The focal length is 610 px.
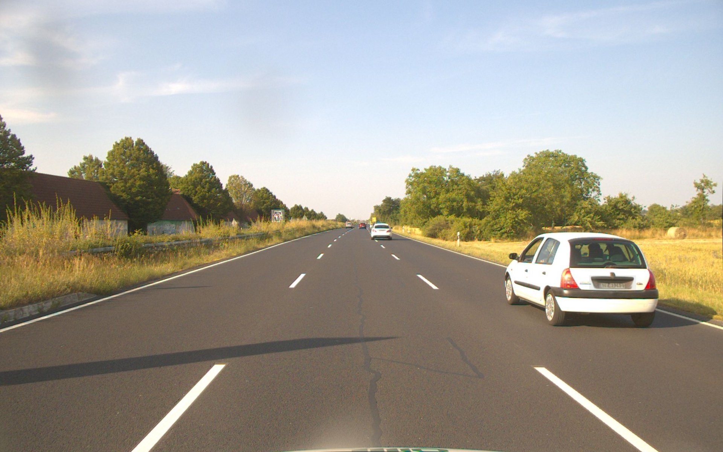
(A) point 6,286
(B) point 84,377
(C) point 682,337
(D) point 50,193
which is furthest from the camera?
(D) point 50,193

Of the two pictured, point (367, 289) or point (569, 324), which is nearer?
point (569, 324)

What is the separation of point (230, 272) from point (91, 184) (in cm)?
5523

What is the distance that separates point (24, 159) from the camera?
149ft

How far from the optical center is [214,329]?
29.2ft

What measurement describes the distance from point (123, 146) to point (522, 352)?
72193mm

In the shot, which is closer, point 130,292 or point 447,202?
point 130,292

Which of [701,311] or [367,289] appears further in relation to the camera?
[367,289]

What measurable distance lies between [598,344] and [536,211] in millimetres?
63398

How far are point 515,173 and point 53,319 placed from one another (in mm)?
66078

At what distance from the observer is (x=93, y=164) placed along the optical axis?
236ft

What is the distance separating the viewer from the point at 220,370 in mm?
6331

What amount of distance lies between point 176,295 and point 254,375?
7.29 m

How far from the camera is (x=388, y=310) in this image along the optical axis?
35.6 feet

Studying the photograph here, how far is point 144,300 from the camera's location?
1206cm

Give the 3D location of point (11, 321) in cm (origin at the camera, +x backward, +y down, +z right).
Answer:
(-924, 143, -542)

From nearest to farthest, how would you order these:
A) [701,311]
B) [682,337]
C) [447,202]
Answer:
[682,337] → [701,311] → [447,202]

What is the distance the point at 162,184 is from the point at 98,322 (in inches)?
2597

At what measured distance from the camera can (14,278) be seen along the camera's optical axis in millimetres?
10499

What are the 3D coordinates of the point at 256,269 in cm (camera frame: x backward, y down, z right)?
(-2034, 150, -372)

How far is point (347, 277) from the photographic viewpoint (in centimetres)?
1733

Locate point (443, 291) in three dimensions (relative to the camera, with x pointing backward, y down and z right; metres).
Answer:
(-14.29, 1.56, 1.80)

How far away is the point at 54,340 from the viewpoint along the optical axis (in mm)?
7925
